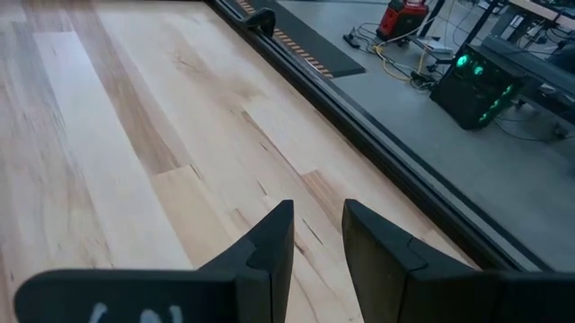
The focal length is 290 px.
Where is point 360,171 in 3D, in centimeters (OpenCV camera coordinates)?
(7.9, 0.9, 33.0)

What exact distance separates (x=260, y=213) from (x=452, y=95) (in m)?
2.607

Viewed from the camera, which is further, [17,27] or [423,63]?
[423,63]

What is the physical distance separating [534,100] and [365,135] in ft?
9.005

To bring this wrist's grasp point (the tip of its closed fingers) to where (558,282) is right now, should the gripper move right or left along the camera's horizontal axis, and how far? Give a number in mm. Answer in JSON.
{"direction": "right", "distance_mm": 21}

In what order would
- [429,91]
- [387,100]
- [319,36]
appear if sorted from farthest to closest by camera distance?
[319,36] > [429,91] > [387,100]

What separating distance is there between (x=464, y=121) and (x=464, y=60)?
48.6cm

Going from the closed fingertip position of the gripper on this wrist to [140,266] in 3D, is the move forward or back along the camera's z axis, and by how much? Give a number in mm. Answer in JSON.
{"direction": "forward", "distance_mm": 92}

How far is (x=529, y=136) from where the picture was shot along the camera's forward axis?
2.497 metres

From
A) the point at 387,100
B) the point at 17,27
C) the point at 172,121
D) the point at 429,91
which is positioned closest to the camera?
the point at 172,121

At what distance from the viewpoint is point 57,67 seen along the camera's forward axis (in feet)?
1.044

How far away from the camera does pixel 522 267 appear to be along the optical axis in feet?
0.878

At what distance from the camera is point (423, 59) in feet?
9.884

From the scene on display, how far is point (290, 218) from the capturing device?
89 mm

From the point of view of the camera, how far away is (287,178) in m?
0.295

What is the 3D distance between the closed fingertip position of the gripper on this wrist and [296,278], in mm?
135

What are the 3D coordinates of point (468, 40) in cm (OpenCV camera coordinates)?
(157.7, -109.5, 256.1)

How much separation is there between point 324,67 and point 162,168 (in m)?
2.320

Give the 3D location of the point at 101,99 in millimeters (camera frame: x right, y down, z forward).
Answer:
(-199, -68, 303)

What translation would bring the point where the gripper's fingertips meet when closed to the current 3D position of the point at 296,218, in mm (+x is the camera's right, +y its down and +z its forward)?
(-6, 31, 154)

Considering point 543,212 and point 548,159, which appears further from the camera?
point 548,159

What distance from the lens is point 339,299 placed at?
222 mm

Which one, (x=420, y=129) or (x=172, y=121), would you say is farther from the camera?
(x=420, y=129)

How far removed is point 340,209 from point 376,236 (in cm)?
21.3

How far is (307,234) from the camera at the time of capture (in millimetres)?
255

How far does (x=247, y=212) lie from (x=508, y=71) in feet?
8.142

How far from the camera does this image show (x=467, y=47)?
89.32 inches
